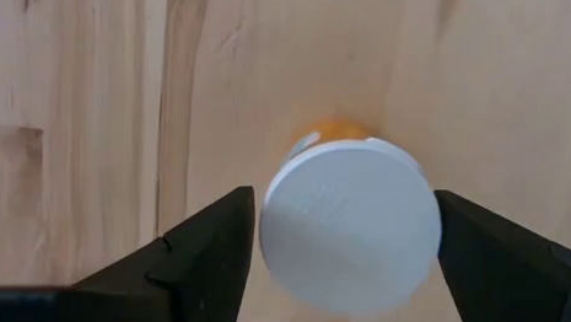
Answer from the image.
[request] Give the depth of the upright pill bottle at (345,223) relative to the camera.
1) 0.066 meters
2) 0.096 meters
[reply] 2
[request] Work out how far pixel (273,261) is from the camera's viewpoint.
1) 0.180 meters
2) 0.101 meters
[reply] 2
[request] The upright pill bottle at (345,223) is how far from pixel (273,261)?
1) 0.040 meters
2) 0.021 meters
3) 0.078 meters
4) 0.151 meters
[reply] 2
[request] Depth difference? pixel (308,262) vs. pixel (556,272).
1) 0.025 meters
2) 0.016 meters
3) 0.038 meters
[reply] 3
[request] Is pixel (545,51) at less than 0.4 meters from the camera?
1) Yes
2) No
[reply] 1
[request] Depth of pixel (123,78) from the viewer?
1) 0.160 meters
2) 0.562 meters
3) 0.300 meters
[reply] 1
